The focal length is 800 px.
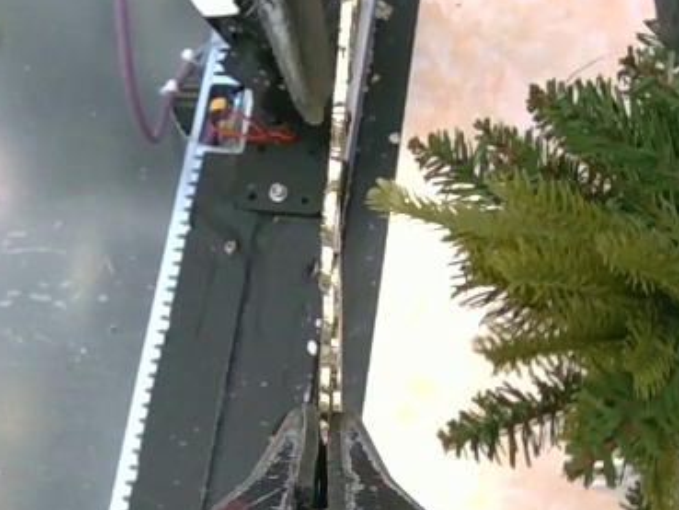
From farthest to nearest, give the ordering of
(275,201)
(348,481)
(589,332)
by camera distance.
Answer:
1. (275,201)
2. (589,332)
3. (348,481)

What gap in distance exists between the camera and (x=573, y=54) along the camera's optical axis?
23.93 inches

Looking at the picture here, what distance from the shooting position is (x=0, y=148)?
26.01 inches

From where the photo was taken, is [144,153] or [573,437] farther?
[144,153]

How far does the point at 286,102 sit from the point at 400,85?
0.306 feet

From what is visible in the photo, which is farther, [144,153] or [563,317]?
[144,153]

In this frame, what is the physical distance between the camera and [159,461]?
0.548 meters

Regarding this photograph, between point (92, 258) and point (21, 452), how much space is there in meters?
0.152

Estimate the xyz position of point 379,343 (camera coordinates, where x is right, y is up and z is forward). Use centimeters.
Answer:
(2.9, -6.3, 55.9)

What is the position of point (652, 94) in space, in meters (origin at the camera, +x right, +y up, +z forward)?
(0.104, 0.053, 0.267)

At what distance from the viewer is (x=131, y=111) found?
65.2 cm

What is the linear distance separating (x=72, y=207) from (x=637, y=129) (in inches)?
18.65

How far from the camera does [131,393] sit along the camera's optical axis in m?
0.570

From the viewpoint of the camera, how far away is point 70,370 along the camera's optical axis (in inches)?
22.97

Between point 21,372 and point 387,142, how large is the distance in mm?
325

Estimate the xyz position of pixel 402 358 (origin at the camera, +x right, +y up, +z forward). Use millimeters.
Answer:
(44, -72, 552)

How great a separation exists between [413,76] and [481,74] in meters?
0.052

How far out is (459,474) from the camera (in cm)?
51.8

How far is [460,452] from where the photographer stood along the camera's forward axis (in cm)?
29.2

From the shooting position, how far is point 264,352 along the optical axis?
56.5cm

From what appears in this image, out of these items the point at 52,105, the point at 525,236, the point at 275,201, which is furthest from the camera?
the point at 52,105

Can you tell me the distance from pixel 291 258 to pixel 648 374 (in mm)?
393
